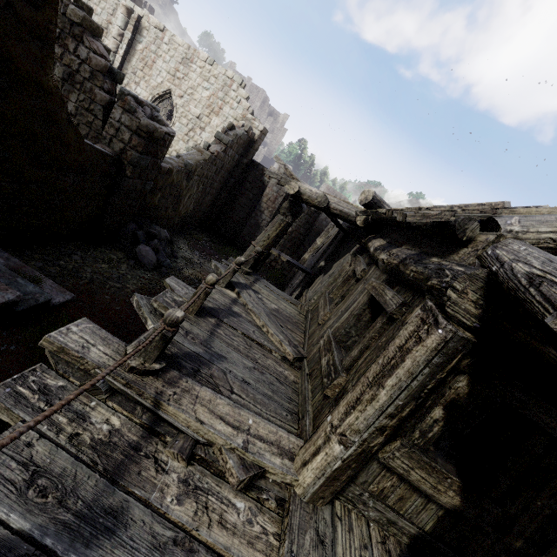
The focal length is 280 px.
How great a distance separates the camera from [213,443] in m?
2.78

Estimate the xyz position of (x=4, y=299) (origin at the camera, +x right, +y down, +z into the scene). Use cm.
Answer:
(-479, 37, 487)

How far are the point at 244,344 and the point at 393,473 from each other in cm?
260

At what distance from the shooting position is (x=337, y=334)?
4.39m

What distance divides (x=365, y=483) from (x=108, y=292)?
7511 millimetres

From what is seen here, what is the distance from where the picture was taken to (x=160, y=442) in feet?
8.70

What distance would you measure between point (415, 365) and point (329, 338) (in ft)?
6.36

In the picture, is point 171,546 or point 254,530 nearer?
point 171,546

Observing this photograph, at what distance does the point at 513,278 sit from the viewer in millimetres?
2059

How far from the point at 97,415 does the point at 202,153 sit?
543 inches

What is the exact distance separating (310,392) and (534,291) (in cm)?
298

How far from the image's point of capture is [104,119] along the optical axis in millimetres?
9047

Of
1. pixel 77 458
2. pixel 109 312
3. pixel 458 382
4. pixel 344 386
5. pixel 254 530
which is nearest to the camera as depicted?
pixel 77 458

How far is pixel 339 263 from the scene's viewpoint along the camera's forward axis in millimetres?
7977

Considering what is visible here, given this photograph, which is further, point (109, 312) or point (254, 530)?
point (109, 312)

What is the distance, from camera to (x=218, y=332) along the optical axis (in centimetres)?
446

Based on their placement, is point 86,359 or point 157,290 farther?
point 157,290

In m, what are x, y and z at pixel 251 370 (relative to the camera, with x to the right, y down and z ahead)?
(-0.39, 1.35, 4.10)

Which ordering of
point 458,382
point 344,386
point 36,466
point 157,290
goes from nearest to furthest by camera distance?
1. point 36,466
2. point 458,382
3. point 344,386
4. point 157,290

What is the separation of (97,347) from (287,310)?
451cm

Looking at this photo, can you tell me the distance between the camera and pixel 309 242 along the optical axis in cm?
2056

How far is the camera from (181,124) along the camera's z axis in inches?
702

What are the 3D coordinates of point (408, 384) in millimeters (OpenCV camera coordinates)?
(1151, 935, 2463)
